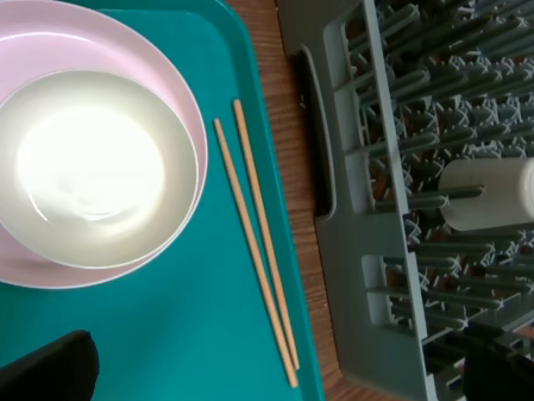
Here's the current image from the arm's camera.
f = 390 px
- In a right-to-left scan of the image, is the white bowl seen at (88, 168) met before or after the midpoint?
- After
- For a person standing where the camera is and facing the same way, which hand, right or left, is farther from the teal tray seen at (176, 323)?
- Right
